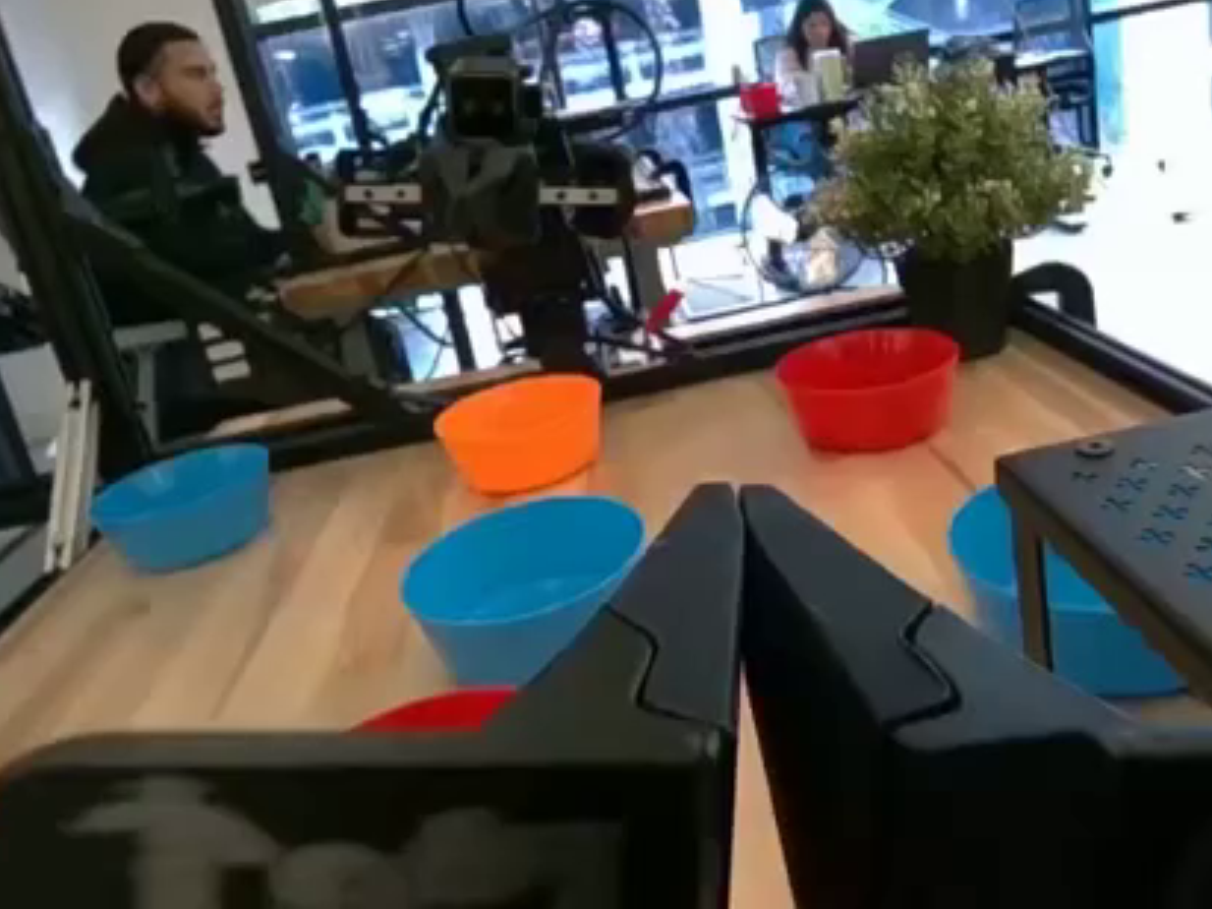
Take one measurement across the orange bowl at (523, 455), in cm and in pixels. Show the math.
Real size ≈ 10.5 cm
Edge pixels: (451, 459), (599, 410)
Apparent size = √((599 - 451)² + (459 - 410)²) = 156 px
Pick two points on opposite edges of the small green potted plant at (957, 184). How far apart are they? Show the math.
Real size ≈ 15.3 cm
Edge pixels: (899, 281), (1016, 90)
Apparent size = √((1016 - 899)² + (281 - 90)²) = 224 px
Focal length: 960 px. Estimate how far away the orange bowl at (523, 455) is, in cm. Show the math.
Depth = focal length × real size / apparent size = 960 × 10.5 / 156 = 64.6 cm
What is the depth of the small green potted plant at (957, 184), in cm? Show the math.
Depth = focal length × real size / apparent size = 960 × 15.3 / 224 = 65.6 cm
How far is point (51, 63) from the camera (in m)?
2.987
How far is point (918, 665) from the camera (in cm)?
6.5
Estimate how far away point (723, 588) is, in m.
0.079
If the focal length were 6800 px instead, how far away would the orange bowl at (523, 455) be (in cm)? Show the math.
Depth = focal length × real size / apparent size = 6800 × 10.5 / 156 = 457.7 cm
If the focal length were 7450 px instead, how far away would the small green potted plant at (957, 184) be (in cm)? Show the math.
Depth = focal length × real size / apparent size = 7450 × 15.3 / 224 = 508.9 cm
